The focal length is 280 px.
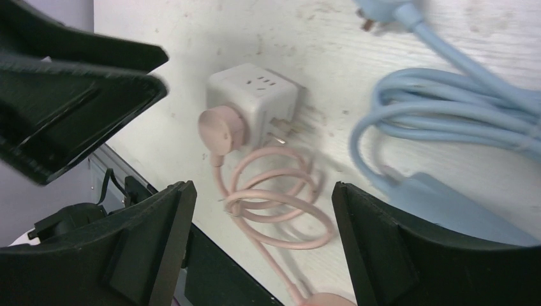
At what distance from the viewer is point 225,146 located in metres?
0.213

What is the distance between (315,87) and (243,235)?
196 mm

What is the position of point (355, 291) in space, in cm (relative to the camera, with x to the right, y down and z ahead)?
(3.8, 6.0, 11.9)

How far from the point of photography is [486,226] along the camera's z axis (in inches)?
6.17

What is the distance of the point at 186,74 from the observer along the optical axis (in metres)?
0.356

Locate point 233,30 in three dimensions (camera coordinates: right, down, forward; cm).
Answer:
(-3.7, -13.0, 29.2)

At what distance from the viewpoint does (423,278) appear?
6.7 cm

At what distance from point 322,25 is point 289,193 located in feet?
0.502

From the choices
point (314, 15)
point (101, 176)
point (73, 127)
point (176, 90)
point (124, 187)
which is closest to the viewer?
point (73, 127)

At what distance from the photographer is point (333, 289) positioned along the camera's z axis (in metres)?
0.261

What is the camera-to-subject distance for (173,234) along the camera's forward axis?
0.396 feet

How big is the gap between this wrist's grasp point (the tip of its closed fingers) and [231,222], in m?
0.211

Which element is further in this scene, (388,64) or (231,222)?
(231,222)

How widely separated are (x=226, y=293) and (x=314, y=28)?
33.9cm

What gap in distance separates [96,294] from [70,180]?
713 mm

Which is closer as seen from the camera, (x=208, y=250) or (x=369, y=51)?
(x=369, y=51)

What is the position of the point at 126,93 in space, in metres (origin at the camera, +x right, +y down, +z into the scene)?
(-0.081, -0.034, 0.158)

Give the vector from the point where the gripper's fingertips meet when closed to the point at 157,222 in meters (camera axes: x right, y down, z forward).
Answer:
(-0.039, 0.008, -0.046)

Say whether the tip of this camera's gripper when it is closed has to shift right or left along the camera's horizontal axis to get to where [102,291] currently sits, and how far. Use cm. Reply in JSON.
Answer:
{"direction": "left", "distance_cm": 3.9}

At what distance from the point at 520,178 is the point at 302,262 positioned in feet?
0.628

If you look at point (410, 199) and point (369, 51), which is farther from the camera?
point (369, 51)

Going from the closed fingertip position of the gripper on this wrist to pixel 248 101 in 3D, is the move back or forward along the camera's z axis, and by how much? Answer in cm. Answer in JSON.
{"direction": "forward", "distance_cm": 6.0}

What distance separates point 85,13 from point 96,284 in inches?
24.62

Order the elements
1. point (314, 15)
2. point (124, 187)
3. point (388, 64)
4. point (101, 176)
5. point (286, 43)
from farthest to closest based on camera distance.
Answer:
point (101, 176)
point (124, 187)
point (286, 43)
point (314, 15)
point (388, 64)

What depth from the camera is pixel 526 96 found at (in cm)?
13.7

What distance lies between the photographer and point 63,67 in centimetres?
14.0

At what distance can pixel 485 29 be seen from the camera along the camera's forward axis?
0.162 m
